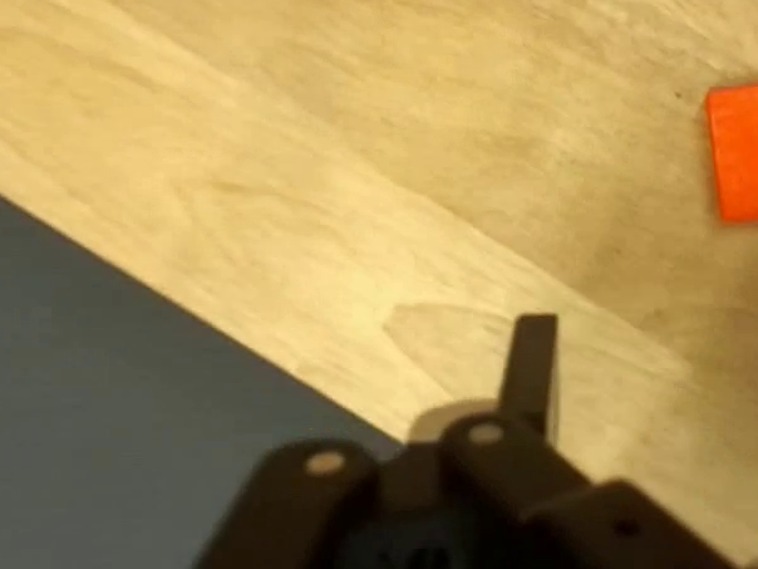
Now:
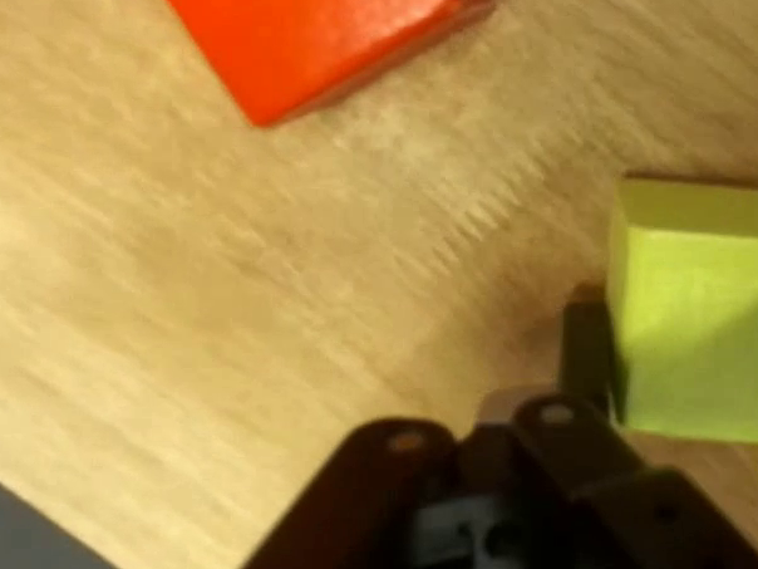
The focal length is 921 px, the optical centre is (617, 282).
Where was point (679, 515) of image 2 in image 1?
on the gripper
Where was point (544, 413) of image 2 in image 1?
on the gripper
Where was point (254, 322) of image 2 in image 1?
out of view
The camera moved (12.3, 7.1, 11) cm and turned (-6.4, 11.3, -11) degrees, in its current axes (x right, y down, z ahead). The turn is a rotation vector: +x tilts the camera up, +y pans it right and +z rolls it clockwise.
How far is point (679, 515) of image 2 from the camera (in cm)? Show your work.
Same point in image 1: it moves with the camera, so can't triangulate
Estimated depth ≈ 9.4 cm
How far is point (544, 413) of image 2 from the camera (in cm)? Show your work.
Same point in image 1: it moves with the camera, so can't triangulate
Estimated depth ≈ 12.1 cm
